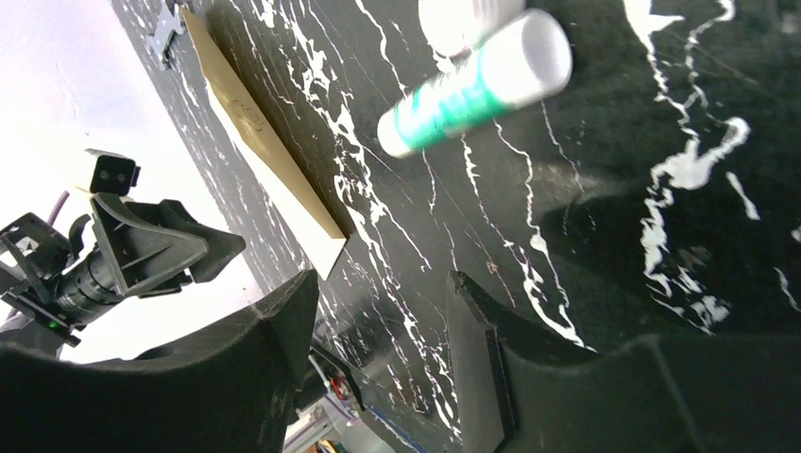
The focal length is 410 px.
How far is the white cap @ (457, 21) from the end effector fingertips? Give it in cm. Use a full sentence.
Distance from the claw tips to the white cap @ (457, 21) is estimated at 9.0 centimeters.
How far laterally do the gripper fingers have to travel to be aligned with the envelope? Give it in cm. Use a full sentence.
The horizontal offset in the image from the tool tip to the envelope is 9.7 centimeters to the left.
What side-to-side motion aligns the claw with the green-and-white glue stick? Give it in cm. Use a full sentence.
In the left-right direction, the green-and-white glue stick is displaced from the claw by 3.7 centimeters to the right.
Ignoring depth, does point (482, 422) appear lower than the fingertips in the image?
Yes.
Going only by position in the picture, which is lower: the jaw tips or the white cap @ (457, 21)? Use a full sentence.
The jaw tips are lower in the picture.
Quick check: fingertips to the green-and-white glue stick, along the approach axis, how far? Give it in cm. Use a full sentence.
To be level with the green-and-white glue stick, the gripper must still advance 1.5 centimeters.
